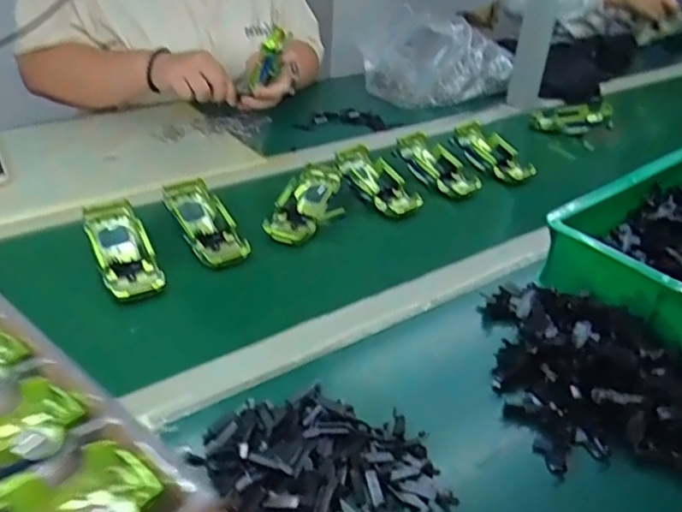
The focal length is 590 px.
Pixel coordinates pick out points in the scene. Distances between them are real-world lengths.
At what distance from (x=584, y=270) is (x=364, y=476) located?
0.29 meters

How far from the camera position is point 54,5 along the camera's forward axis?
896 millimetres

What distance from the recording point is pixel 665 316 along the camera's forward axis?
1.649 feet

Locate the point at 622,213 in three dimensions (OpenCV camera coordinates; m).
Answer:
(0.327, -0.049, 0.686)

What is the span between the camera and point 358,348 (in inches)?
21.07

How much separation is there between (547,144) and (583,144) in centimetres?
5.8

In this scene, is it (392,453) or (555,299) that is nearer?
(392,453)

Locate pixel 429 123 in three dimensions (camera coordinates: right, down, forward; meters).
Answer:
(0.151, -0.226, 1.011)

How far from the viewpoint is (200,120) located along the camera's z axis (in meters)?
0.93

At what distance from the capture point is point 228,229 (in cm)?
66.7

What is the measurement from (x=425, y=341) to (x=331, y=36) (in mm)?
1417

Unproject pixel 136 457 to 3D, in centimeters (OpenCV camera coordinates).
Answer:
(-10.1, 10.0, 29.3)

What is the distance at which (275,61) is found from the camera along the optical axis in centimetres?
83.7

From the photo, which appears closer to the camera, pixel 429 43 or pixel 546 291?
pixel 546 291

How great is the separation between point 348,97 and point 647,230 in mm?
609

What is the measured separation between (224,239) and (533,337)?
0.35 meters

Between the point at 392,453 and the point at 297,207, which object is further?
the point at 297,207

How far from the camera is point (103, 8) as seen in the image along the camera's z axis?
35.86 inches

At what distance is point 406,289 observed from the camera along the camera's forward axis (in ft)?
2.00

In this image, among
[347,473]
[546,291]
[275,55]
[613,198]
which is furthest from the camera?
[275,55]

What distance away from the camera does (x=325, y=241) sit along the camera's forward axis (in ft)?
2.51

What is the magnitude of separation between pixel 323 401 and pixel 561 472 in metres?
0.18

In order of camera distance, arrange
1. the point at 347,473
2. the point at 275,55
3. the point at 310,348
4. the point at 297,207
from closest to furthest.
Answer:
the point at 347,473 → the point at 310,348 → the point at 297,207 → the point at 275,55
